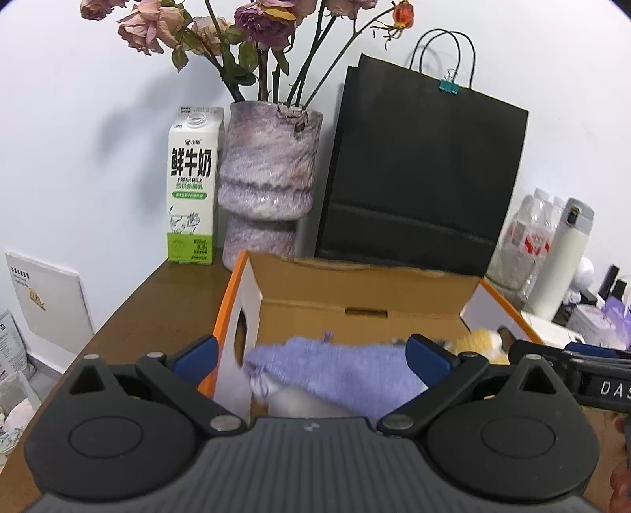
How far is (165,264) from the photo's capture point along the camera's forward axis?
0.41 m

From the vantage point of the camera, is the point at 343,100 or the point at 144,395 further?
the point at 343,100

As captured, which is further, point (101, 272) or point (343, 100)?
point (101, 272)

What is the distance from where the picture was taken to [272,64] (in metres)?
0.29

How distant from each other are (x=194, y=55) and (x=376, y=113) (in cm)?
33.4

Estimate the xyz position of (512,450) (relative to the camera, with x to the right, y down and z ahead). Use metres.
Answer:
(0.041, 0.038, 0.041)

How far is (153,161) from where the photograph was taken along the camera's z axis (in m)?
0.46

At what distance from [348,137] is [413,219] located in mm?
137

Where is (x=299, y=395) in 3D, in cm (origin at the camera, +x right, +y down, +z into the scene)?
(-1.0, 9.4, 19.7)

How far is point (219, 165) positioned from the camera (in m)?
0.39

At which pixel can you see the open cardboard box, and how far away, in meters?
(367, 300), 0.376 meters

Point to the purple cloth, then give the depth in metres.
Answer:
[335, 373], 0.218 metres

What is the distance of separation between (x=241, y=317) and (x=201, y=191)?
0.697 feet

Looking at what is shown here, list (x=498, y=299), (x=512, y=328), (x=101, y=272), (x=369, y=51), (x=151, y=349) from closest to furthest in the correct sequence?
(x=151, y=349)
(x=512, y=328)
(x=498, y=299)
(x=369, y=51)
(x=101, y=272)

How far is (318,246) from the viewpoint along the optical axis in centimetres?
39.1

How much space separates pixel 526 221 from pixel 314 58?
46.7 cm

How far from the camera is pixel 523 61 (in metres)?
0.34

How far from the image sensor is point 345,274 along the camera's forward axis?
356mm

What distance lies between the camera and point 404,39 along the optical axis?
35.3cm

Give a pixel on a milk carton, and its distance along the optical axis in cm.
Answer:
(193, 186), 37.8 cm
